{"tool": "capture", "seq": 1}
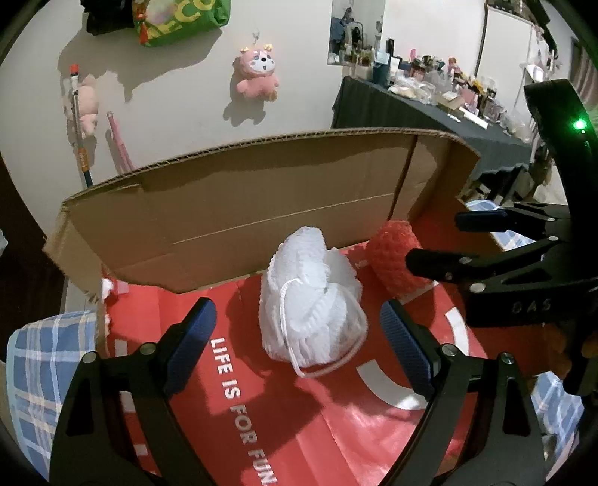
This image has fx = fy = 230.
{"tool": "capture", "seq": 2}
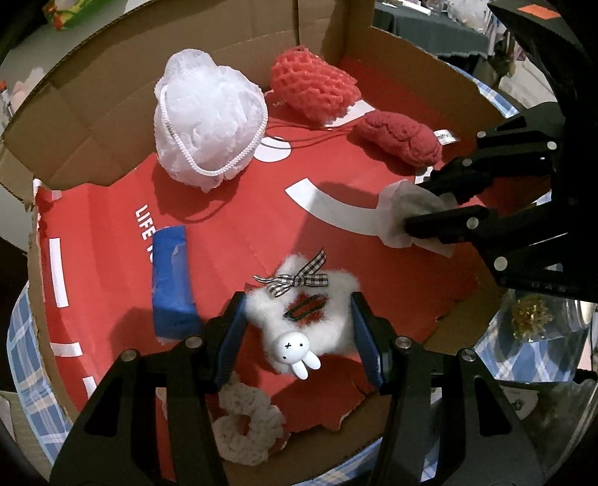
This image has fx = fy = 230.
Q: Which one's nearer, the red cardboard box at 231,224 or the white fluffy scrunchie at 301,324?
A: the white fluffy scrunchie
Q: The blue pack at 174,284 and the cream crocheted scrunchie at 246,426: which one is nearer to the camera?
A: the cream crocheted scrunchie
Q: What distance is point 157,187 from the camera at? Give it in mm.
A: approx. 164 mm
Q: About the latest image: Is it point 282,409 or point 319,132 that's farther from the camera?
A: point 319,132
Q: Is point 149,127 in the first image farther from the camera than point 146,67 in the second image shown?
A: yes
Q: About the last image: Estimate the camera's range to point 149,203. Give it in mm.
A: approx. 159 mm
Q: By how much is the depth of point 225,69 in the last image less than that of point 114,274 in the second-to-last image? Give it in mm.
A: 34 mm
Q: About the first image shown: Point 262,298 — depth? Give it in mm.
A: approx. 137 mm
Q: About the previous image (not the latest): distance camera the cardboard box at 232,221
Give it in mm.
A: approx. 165 mm
